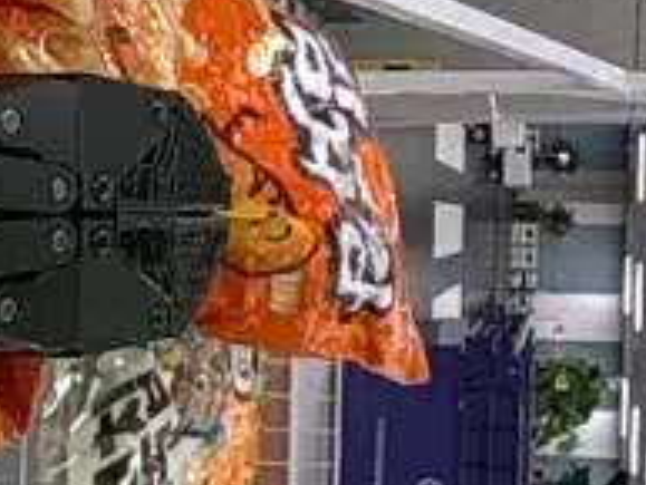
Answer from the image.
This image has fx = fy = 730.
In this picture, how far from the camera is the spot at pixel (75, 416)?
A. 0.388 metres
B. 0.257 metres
A. 0.388 metres
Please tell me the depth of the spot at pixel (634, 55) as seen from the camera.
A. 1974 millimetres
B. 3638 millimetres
A. 1974 millimetres
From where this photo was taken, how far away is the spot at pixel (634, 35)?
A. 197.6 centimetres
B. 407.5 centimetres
A. 197.6 centimetres
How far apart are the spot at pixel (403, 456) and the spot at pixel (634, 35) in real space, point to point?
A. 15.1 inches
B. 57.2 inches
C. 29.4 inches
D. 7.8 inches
B. 57.2 inches
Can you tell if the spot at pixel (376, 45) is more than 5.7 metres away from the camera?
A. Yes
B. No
B. No
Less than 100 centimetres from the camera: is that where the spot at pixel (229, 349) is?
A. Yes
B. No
A. Yes
